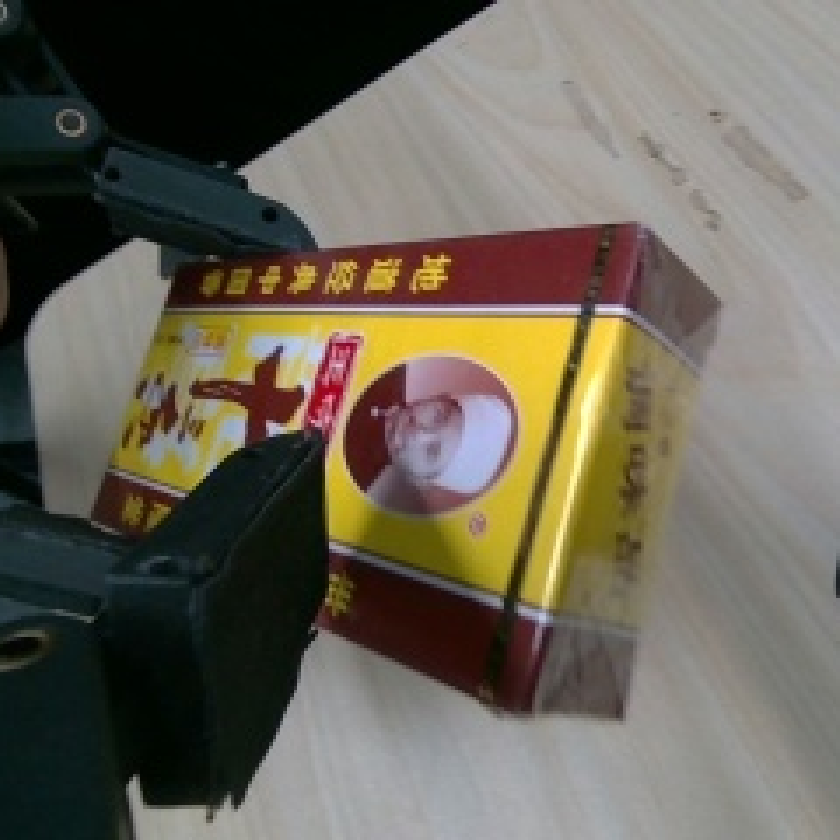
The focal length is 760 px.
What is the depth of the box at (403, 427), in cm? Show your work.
True size ~ 5.8 cm
Endpoints: (353, 637), (448, 239)
Apparent size = sqrt((448 - 353)**2 + (637 - 239)**2) = 409 px
Depth = focal length * true size / apparent size = 760 * 5.8 / 409 = 10.8 cm
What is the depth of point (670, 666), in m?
0.196
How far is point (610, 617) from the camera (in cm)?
9.5
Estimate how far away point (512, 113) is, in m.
0.296
